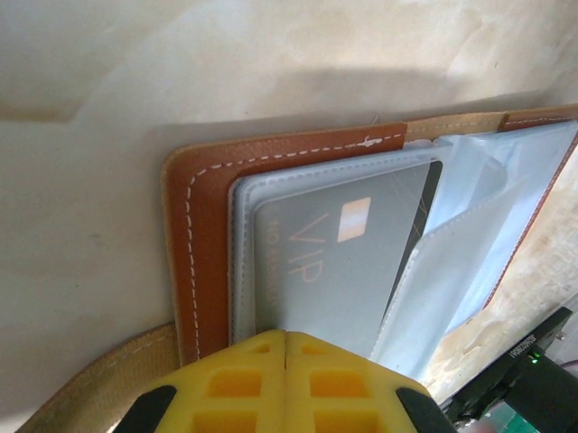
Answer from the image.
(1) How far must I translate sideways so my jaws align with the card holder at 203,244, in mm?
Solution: Maybe 16 millimetres left.
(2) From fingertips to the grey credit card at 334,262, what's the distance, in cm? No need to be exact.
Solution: 3 centimetres away.
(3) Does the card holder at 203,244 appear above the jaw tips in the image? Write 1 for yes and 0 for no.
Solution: 1.
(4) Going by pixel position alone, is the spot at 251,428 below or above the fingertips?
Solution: The spot at 251,428 appears below the fingertips in the picture.
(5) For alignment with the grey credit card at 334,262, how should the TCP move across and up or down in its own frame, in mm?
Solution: It's 12 millimetres right and 23 millimetres up in the gripper's frame.
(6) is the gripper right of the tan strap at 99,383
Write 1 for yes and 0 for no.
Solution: 1
